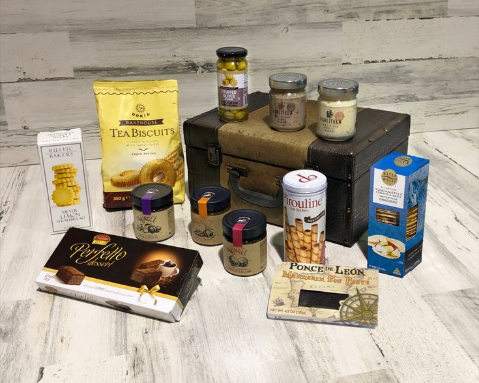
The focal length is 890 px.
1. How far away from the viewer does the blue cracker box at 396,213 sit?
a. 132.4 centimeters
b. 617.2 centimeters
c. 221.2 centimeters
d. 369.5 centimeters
a
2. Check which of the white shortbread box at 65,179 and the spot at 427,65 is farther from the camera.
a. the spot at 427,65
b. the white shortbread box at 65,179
a
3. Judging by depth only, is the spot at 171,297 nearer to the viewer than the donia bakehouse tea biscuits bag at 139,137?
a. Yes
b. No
a
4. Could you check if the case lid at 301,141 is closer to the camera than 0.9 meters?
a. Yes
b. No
b
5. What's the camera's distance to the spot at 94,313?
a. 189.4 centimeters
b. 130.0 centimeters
b
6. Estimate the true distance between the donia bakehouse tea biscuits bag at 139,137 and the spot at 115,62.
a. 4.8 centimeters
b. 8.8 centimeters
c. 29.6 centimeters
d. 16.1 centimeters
c
